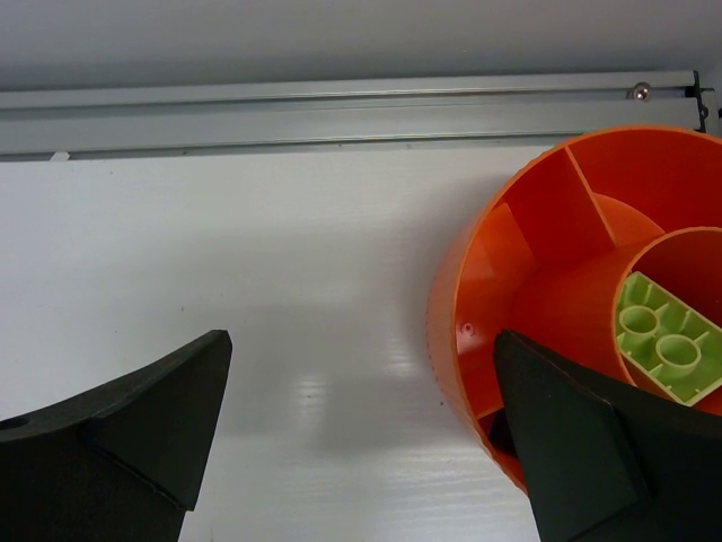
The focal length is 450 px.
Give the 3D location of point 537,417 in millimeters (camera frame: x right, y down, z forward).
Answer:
(43, 36, 113)

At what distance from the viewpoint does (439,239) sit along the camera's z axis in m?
0.251

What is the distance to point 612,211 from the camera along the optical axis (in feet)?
0.727

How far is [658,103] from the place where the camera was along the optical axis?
0.285 meters

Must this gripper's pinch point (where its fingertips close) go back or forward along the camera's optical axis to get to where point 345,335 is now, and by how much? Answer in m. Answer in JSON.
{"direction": "forward", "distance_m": 0.095}

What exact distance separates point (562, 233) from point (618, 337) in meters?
0.051

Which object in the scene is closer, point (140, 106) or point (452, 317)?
point (452, 317)

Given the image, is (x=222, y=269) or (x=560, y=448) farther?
(x=222, y=269)

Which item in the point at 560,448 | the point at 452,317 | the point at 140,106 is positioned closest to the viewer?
the point at 560,448

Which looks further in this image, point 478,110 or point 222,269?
point 478,110

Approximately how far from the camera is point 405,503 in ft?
0.769

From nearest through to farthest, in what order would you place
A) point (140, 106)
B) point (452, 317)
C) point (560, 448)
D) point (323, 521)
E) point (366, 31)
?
point (560, 448)
point (452, 317)
point (323, 521)
point (366, 31)
point (140, 106)

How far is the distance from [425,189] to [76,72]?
8.91 inches

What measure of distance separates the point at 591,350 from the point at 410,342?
116 millimetres

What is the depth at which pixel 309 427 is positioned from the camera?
238 mm

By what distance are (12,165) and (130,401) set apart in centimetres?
24.5

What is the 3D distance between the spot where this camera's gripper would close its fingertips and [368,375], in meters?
0.098

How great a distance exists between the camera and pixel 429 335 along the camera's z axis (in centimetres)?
21.3

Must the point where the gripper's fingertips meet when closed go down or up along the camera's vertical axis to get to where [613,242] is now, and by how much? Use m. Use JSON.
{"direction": "up", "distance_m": 0.034}

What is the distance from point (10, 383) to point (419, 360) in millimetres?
221

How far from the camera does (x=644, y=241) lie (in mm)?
139

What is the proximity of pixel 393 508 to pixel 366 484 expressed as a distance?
19mm

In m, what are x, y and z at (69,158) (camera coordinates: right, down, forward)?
(-0.186, -0.073, 0.272)

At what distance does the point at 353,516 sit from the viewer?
233 mm

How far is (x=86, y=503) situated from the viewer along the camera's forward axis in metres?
0.072

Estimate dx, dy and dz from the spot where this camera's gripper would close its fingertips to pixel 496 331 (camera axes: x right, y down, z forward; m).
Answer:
(0.067, 0.006, 0.075)

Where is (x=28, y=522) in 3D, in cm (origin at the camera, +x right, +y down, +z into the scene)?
(-4.8, 3.4, 6.2)
